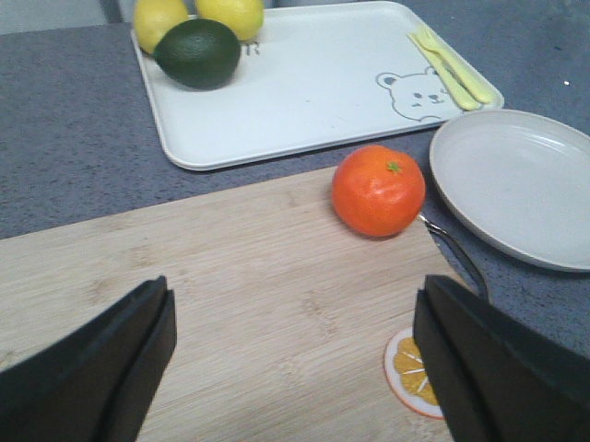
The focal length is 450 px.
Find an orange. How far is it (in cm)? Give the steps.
Location: (378, 183)
Opposite edges: (333, 177), (421, 205)
Span in pixels = √((421 − 333)² + (205 − 177)²) = 92 px
True span ≈ 7.0 cm
Depth = focal length × true span ÷ span in pixels = 450 × 7.0 ÷ 92 = 34.2 cm
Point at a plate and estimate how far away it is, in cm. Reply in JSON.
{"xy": [511, 169], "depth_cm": 44.3}
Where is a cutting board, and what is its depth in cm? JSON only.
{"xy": [291, 301], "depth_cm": 31.7}
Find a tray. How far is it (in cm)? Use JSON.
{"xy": [308, 89], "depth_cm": 50.3}
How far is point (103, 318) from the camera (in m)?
0.088
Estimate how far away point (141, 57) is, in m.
0.487
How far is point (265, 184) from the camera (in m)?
0.386
